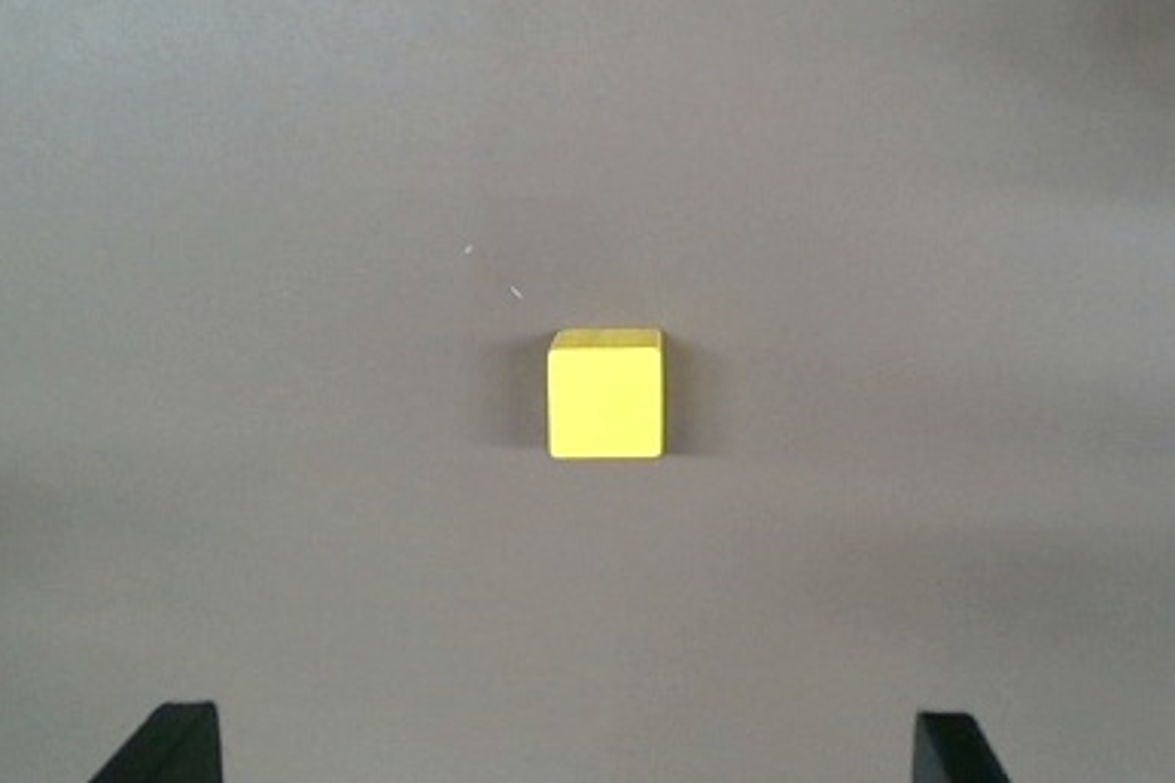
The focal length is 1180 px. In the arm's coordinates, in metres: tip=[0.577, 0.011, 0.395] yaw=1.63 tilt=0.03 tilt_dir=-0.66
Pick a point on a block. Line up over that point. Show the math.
Block: at (607, 397)
Where the gripper would land: (640, 327)
Gap right in the picture ≈ -0.014 m
Gap up in the picture ≈ -0.025 m
Picture right, in the arm's axes = (cos(yaw), sin(yaw)) = (cos(1.63), sin(1.63)) = (-0.059, 0.998)
Picture up, in the arm's axes = (-sin(yaw), cos(yaw)) = (-0.998, -0.059)
Move = gap right * picture right + gap up * picture up = -0.014 * (-0.059, 0.998) + (-0.025) * (-0.998, -0.059) = (0.026, -0.012) m
New position = tip + move = (0.577, 0.011) + (0.026, -0.012) = (0.603, -0.001) m
Length of the move = sqrt(0.026^2 + (-0.012)^2) = 0.029 m
Lined up before moving (within 0.02 m)? 0.029 >= 0.02, so no
